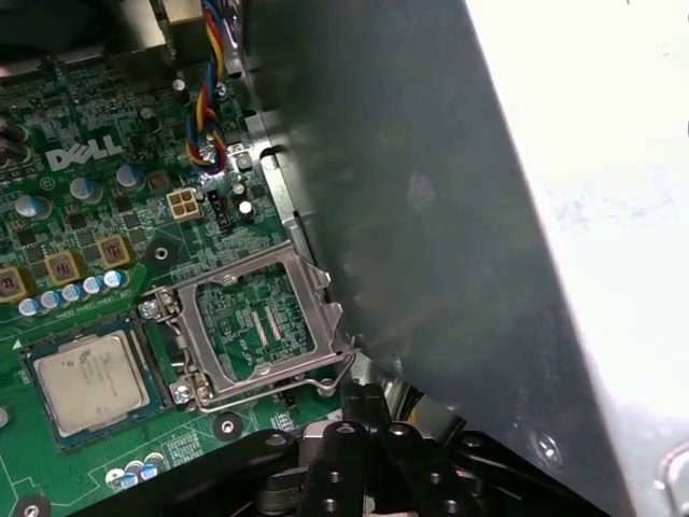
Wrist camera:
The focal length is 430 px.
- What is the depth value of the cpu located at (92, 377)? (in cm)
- about 15.6 cm
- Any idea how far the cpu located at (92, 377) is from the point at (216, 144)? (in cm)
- about 9.7 cm
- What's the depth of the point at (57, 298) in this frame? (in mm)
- about 154 mm
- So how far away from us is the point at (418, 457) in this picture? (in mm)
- about 98 mm
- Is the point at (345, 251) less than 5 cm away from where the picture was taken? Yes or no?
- no
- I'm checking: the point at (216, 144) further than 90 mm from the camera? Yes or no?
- yes
